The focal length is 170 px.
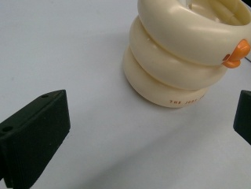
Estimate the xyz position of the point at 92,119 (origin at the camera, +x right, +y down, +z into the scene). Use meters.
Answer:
(-0.030, 0.023, 0.158)

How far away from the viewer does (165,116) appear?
175mm

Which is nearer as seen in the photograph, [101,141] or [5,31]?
[101,141]

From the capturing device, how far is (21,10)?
0.221 meters

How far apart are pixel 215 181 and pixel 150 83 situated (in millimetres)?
106

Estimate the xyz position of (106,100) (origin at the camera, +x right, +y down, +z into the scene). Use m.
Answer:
(-0.019, 0.006, 0.172)

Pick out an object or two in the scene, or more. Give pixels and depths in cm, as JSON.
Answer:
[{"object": "orange knob", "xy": [235, 54], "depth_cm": 11.2}]

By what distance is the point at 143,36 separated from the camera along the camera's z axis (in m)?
0.142

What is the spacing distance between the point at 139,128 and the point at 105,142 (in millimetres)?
35

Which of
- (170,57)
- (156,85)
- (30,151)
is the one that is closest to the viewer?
(30,151)

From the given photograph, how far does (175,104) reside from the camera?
16.3 cm

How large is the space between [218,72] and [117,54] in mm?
120

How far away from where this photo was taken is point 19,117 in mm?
64

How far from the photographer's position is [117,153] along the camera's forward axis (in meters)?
0.144

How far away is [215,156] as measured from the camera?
0.527ft

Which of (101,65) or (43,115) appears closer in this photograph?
(43,115)

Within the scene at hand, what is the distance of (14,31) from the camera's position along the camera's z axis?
0.651 feet

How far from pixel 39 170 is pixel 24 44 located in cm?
16.6
